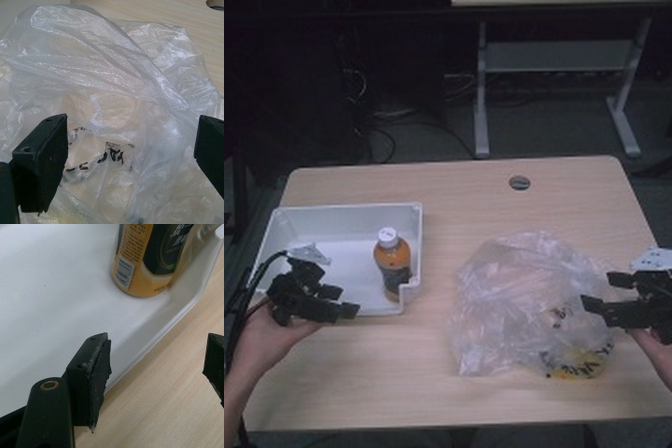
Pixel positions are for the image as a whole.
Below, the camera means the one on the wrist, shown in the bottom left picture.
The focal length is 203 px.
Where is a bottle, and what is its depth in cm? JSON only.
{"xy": [150, 259], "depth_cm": 15.2}
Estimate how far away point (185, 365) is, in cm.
18.6
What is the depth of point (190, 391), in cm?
18.0
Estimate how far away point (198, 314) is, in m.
0.203
